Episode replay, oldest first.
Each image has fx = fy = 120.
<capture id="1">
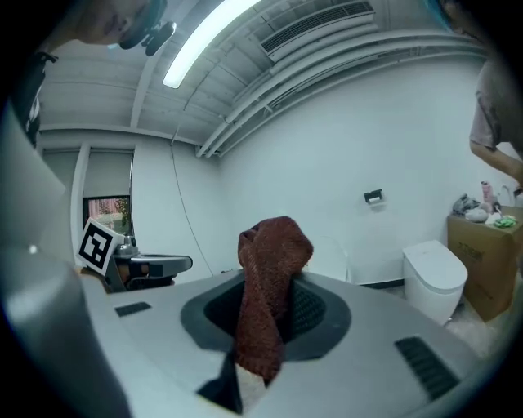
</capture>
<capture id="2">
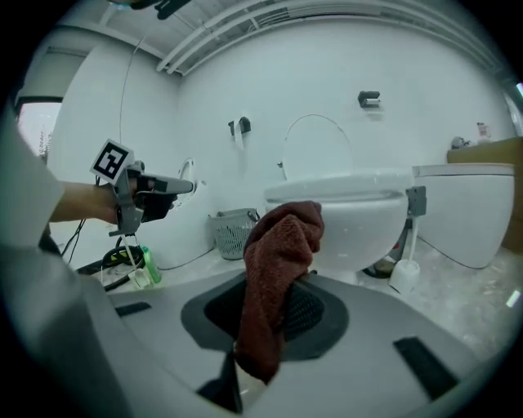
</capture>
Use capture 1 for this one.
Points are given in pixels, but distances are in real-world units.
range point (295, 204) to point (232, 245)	142 cm.
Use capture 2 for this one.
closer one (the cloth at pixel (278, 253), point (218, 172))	The cloth at pixel (278, 253).
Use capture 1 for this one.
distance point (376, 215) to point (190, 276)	247 cm.
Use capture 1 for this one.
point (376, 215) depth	102 cm.
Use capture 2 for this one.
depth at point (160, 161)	119 cm.
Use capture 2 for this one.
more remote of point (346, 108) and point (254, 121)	Point (254, 121).
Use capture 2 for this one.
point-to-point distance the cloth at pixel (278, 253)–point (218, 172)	130 cm.
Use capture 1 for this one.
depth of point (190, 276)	150 cm.
